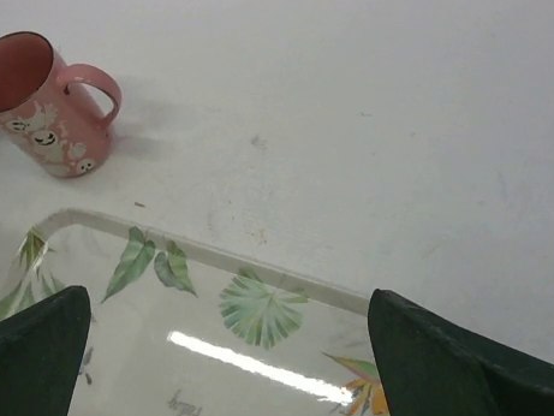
Would the gripper still be short of the leaf-patterned tray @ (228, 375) after advancing 4 cm in the direction it points?
Yes

Looking at the image, does the pink mug sit to the right of the end effector?
No

What is the remaining forward travel for the fingers to reach the pink mug?
Roughly 32 cm ahead of the tips.

